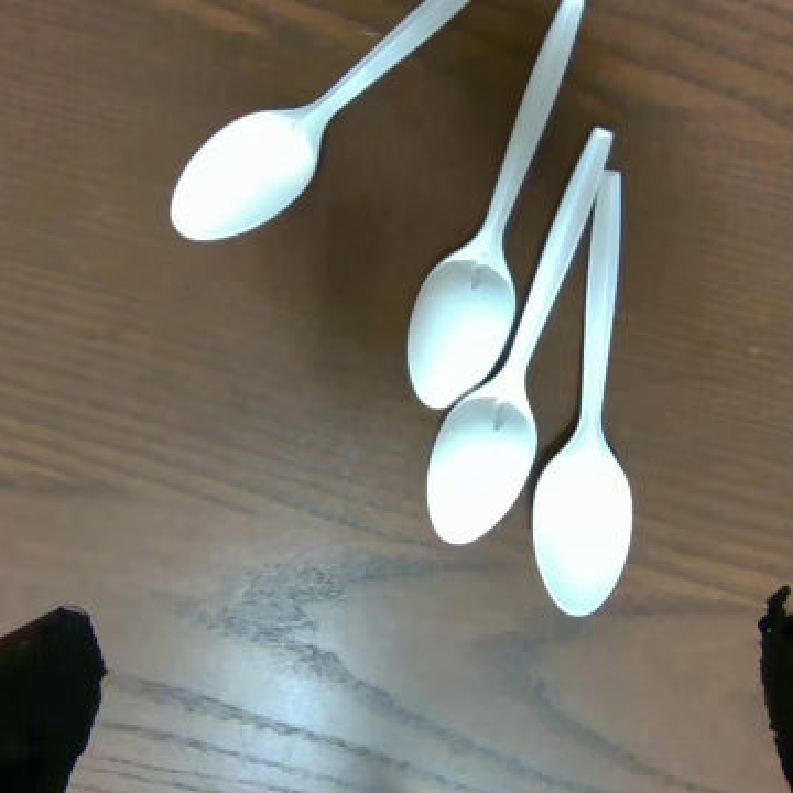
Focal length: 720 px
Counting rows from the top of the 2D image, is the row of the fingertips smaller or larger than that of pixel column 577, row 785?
smaller

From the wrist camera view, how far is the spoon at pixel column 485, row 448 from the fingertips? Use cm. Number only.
17.8

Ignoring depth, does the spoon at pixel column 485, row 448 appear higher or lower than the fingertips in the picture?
higher

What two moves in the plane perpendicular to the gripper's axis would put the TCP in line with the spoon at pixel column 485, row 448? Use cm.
right 2.4 / down 6.4

